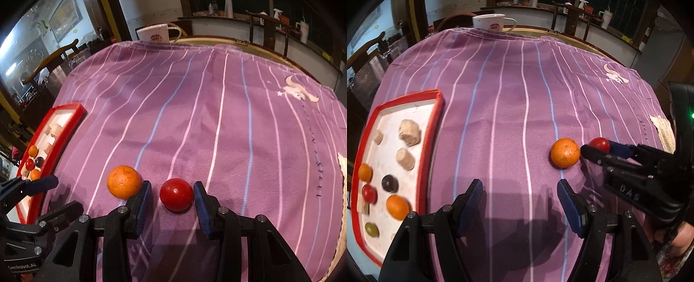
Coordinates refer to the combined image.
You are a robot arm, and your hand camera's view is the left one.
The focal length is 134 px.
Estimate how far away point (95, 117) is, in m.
0.220
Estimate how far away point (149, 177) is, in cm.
14.4
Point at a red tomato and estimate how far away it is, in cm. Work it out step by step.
Location: (176, 194)
Endpoints: (161, 202), (192, 187)
Span in the image = sqrt((192 - 161)^2 + (202 - 187)^2) = 34 px
Physical span: about 2.9 cm
Depth = focal length * physical span / span in the image = 134 * 2.9 / 34 = 11.4 cm
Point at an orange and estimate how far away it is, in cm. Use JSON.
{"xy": [124, 182], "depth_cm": 11.9}
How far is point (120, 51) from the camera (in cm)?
31.8
